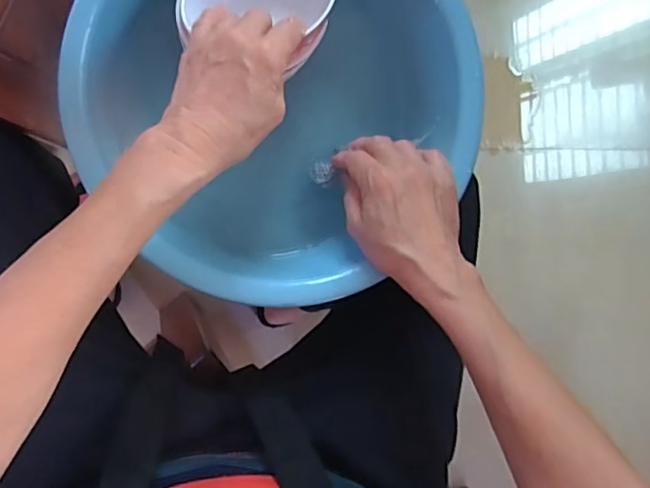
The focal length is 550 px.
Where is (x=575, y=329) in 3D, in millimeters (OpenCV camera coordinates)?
(457, 152, 1152)

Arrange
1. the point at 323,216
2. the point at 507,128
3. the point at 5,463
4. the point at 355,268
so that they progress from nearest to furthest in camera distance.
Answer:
the point at 5,463 < the point at 355,268 < the point at 323,216 < the point at 507,128

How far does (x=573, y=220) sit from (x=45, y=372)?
108.0 cm

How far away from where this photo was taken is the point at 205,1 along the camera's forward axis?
41.6 centimetres

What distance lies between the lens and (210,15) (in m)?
0.366

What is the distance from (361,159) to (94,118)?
7.98 inches

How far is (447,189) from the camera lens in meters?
0.426

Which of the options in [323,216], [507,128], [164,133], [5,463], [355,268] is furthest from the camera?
[507,128]

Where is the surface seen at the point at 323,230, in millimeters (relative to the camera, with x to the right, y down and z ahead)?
(-5, -14, 510)

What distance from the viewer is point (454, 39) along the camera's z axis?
1.476ft

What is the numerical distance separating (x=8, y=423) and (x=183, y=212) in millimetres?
256

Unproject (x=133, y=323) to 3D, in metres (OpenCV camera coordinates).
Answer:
(-0.316, 0.129, 0.879)

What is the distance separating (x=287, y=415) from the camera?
1.409 feet

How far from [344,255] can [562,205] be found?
2.645ft

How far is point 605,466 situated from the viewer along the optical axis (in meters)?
0.361

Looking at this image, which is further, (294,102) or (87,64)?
(294,102)

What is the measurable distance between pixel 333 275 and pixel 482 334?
11.2 centimetres

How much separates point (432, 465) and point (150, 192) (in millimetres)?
332

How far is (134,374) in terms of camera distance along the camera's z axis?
17.40 inches

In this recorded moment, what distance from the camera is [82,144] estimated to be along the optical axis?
37.0 cm

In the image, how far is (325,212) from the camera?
51.9 cm

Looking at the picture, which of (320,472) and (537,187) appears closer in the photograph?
(320,472)

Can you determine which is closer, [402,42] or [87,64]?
[87,64]
